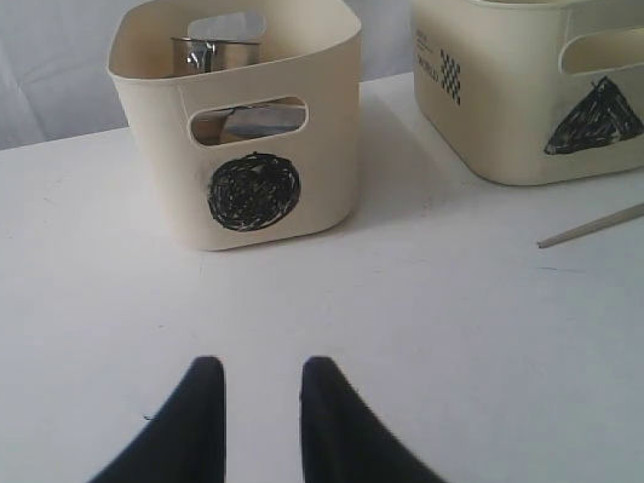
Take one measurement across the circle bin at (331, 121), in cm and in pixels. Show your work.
Actual span ~ 17.3 cm
Edge pixels: (133, 136), (359, 92)
Span in the image = sqrt((359 - 133)**2 + (136 - 92)**2) = 230 px
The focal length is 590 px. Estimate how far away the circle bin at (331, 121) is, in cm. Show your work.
Depth = focal length * actual span / span in the image = 590 * 17.3 / 230 = 44.4 cm
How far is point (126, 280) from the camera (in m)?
0.478
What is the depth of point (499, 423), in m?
0.320
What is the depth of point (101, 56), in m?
0.746
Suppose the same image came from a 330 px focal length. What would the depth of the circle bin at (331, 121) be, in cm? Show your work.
Depth = focal length * actual span / span in the image = 330 * 17.3 / 230 = 24.8 cm
